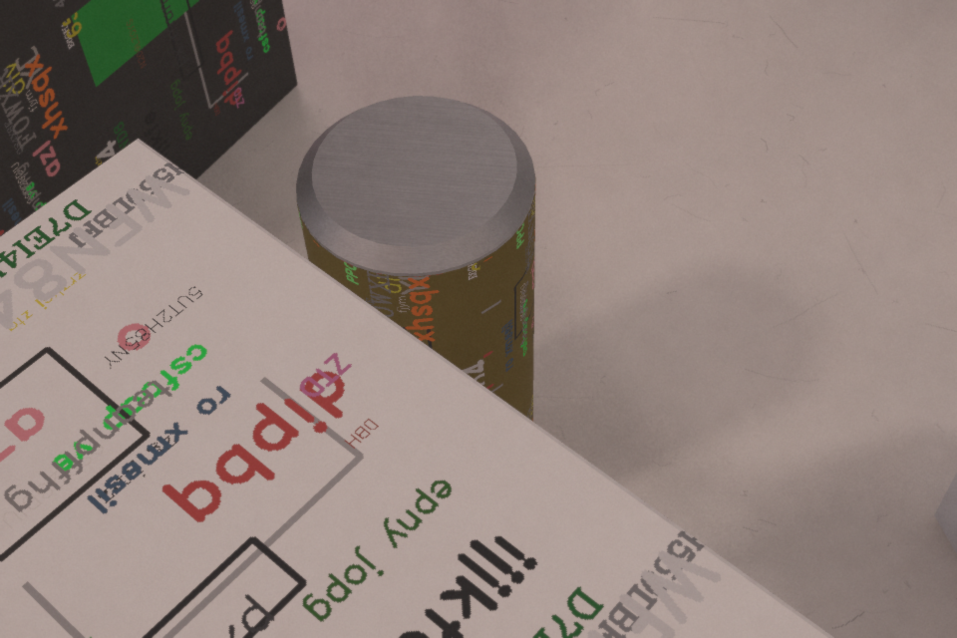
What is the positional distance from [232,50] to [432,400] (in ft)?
1.079

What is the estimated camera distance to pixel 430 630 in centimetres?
13.5

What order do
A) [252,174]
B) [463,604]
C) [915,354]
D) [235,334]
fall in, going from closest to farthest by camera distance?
[463,604], [235,334], [915,354], [252,174]

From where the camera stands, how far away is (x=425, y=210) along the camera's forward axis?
28.1cm

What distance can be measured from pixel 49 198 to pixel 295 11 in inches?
6.12

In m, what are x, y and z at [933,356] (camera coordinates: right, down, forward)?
(0.144, 0.012, 0.417)

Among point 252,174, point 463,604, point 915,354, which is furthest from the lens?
point 252,174

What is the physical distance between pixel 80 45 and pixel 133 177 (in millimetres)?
236

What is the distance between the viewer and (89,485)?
146 millimetres

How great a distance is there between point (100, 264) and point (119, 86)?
0.868ft

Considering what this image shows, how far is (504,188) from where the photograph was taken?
0.284m

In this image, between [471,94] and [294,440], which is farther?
[471,94]

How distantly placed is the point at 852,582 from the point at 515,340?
0.132 meters

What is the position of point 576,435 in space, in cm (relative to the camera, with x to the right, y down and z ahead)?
(3.0, 3.6, 40.3)

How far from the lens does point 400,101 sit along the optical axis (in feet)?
0.987

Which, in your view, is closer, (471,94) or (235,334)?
(235,334)

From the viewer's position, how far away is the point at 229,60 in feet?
1.493

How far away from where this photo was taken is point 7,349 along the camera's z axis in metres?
0.158

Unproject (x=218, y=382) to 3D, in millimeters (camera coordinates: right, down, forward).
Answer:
(-30, 7, 154)

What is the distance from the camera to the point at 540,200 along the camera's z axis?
460 mm

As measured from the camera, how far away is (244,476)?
5.76 inches

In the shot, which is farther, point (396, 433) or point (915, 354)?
point (915, 354)

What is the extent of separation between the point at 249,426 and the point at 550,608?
41 millimetres
